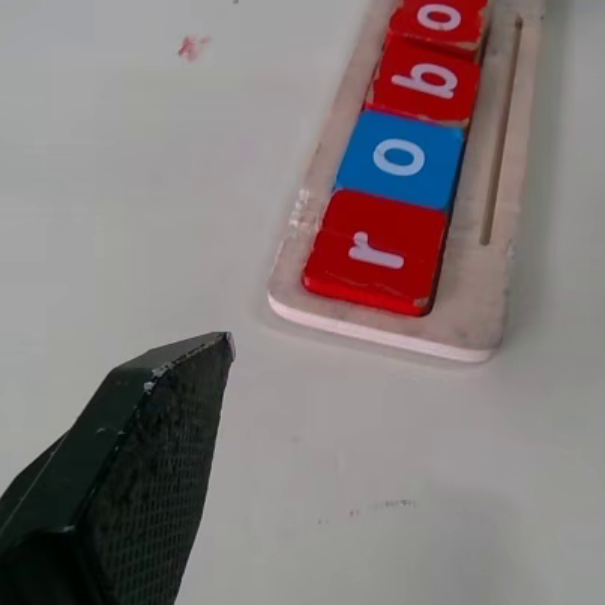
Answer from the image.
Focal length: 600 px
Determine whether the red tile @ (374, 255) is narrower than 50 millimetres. Yes
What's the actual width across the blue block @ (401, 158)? 30 millimetres
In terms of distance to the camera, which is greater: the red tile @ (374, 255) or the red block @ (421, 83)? The red block
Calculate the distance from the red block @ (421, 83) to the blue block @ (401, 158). 31 millimetres
